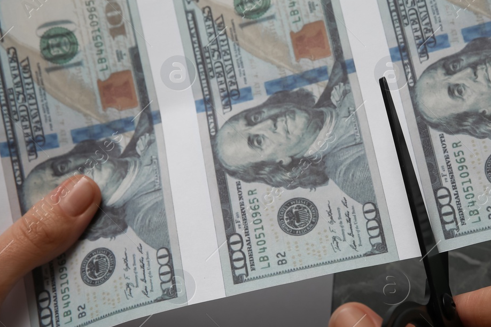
how far is it the one hundred dollar bill located at 82,130 to the scissor blade located at 409,174
In centimeters, please. Round it. Leave out the unit. -> 14
Tell me the distance between the camera and the scissor blade. In centimeters, please. Round it. Leave out the unit. -> 28
